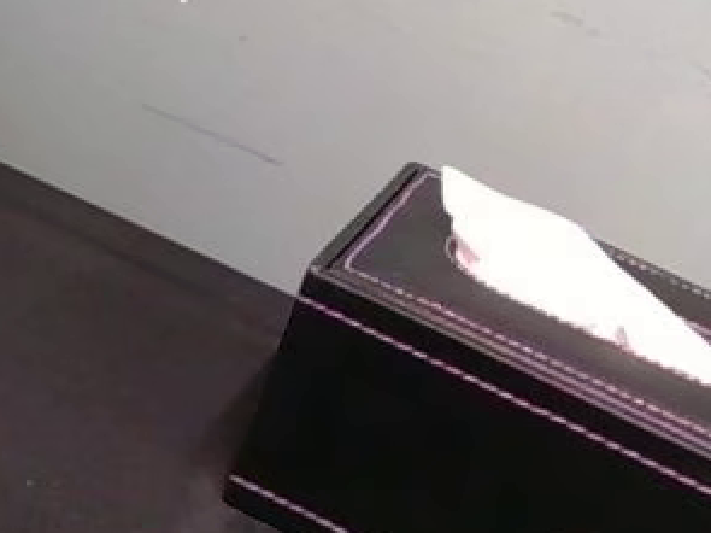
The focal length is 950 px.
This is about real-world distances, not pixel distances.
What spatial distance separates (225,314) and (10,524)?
0.519 ft

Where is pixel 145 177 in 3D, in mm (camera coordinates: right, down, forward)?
(-167, -71, 747)

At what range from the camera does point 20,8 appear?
0.73 m

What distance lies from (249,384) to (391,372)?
11.4cm

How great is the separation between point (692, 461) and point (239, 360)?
0.19 metres

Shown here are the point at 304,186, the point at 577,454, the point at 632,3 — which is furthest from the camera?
the point at 304,186

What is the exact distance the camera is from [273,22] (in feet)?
2.21

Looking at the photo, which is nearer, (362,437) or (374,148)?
(362,437)

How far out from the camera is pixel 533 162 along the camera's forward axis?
2.155 ft

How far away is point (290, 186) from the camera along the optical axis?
715mm

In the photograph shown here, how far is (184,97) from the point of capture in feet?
2.34

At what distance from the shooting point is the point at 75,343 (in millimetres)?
364

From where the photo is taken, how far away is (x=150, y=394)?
0.35 meters

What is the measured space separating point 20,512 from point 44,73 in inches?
20.92

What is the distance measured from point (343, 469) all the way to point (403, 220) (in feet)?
0.29

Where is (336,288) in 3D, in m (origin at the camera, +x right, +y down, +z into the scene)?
(-0.006, 0.006, 0.277)

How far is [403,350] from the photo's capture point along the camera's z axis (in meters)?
0.28

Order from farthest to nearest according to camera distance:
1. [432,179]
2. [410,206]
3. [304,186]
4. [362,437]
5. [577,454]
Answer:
1. [304,186]
2. [432,179]
3. [410,206]
4. [362,437]
5. [577,454]

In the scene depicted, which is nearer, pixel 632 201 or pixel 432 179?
pixel 432 179

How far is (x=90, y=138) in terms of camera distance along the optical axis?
0.75 meters

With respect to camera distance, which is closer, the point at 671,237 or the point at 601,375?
the point at 601,375

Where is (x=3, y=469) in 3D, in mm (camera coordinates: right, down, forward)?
(-113, 65, 297)

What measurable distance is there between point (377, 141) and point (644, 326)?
0.40 metres
